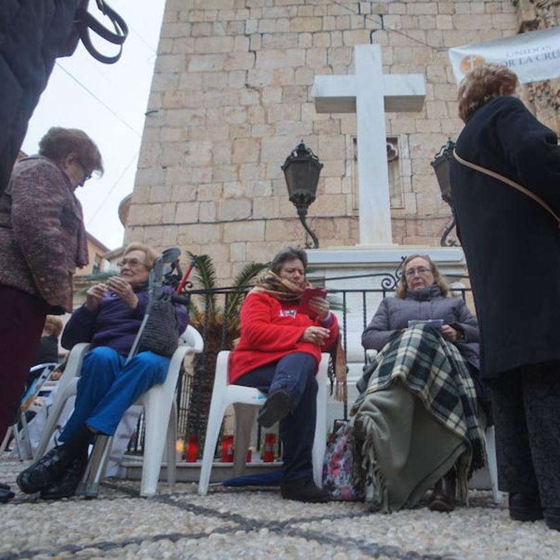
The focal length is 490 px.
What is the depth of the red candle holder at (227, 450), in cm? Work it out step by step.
Edges: (228, 434), (226, 462)
Real size ≈ 21.0 cm
Size in pixels = sqrt((228 - 226)^2 + (462 - 434)^2) = 28 px
Distance from the camera = focal length * real size / size in pixels = 490 * 21.0 / 28 = 367.5 cm
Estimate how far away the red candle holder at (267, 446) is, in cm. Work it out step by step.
Edges: (270, 432), (267, 462)
Real size ≈ 19.8 cm
Size in pixels = sqrt((270 - 267)^2 + (462 - 432)^2) = 30 px
Distance from the camera = focal length * real size / size in pixels = 490 * 19.8 / 30 = 323.4 cm
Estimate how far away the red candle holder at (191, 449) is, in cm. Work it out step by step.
Edges: (192, 434), (191, 462)
Real size ≈ 21.6 cm
Size in pixels = sqrt((192 - 191)^2 + (462 - 434)^2) = 28 px
Distance from the camera = focal length * real size / size in pixels = 490 * 21.6 / 28 = 378.0 cm
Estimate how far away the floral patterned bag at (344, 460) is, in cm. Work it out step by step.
Edges: (344, 421), (344, 501)
Real size ≈ 38.1 cm
Size in pixels = 501 - 421 = 80 px
Distance from the camera = focal length * real size / size in pixels = 490 * 38.1 / 80 = 233.4 cm
